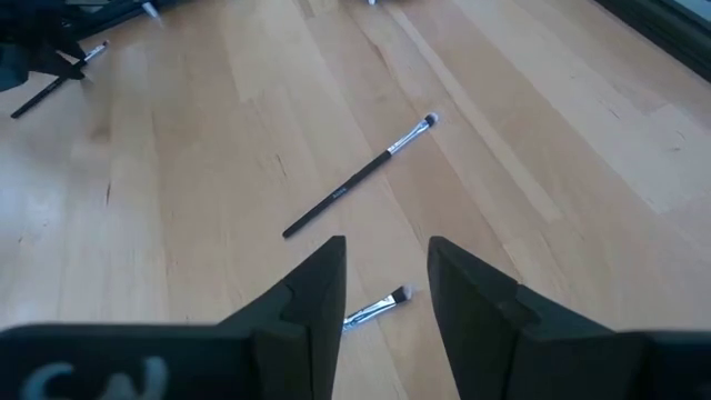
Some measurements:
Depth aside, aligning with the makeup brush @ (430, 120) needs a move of 0.050 m to the right and 0.013 m up.
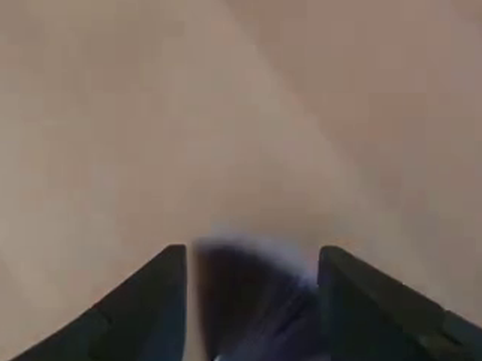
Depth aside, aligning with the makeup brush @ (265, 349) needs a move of 0.001 m to the right and 0.014 m down.
